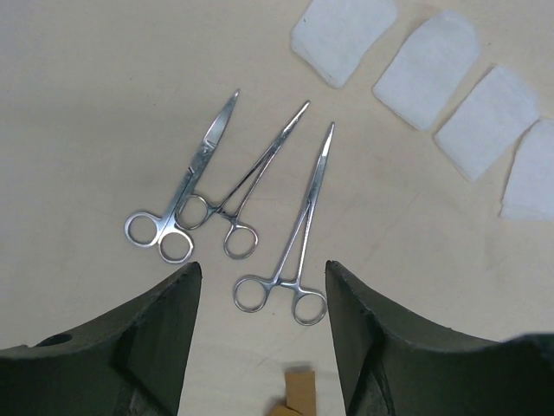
line length point (58, 302) to point (322, 139) (centimetres) ... 23.9
d(point (479, 146), point (63, 145)) (centimetres) ... 29.5
point (63, 145) range from camera (centimetres) ... 23.5
point (322, 139) depth estimate (centimetres) ... 23.9
viewer distance to point (246, 92) (centimetres) ... 23.0
